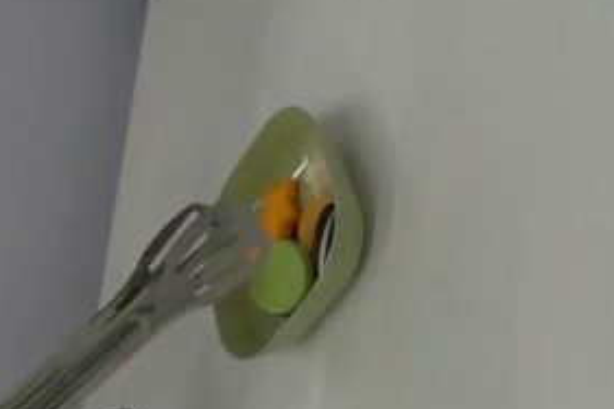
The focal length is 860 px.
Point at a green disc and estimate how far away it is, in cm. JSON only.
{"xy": [285, 278], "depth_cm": 51.4}
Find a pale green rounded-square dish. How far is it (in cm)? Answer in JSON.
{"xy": [293, 147], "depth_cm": 56.1}
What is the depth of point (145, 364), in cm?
73.5
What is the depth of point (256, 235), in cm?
50.1
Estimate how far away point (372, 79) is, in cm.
53.5
